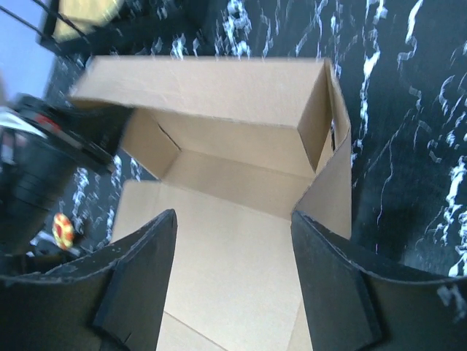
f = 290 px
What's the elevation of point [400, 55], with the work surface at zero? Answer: 0.0 inches
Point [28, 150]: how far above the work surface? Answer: 8.5 inches
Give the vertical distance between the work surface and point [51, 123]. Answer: 8.2 inches
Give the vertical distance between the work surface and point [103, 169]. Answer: 5.9 inches
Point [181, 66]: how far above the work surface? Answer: 6.8 inches
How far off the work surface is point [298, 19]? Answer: 0.0 inches
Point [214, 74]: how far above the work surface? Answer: 6.9 inches
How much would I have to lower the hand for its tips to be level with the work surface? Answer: 8.6 inches
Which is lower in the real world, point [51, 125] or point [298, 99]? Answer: point [298, 99]
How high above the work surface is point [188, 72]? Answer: 6.9 inches
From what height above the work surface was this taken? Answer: 13.8 inches
